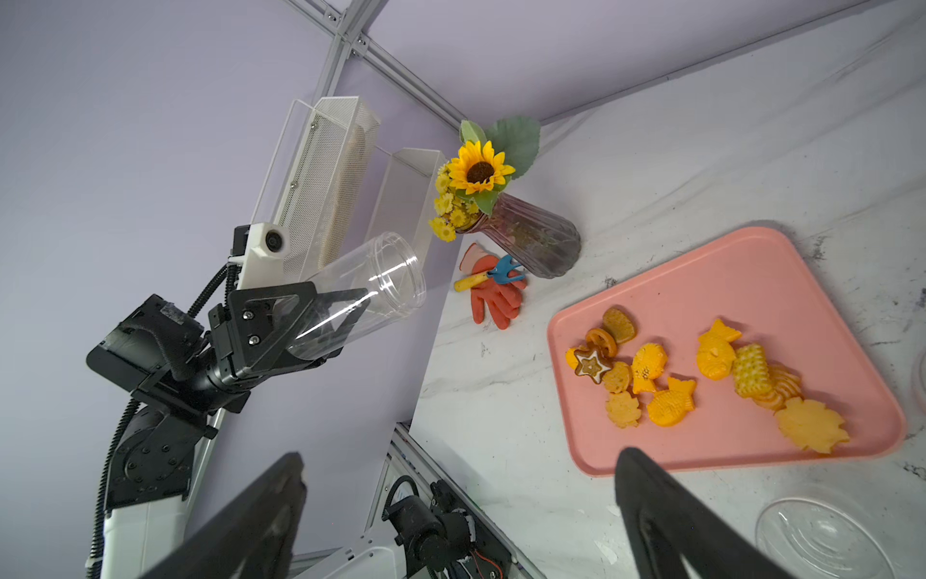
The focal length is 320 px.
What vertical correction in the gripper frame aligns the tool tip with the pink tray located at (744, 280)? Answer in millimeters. Down by 73 millimeters
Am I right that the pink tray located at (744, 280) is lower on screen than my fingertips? No
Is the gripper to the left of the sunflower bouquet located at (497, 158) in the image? Yes
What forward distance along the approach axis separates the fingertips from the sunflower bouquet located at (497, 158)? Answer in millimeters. 352 millimeters
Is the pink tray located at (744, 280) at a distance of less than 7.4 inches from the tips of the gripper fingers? No
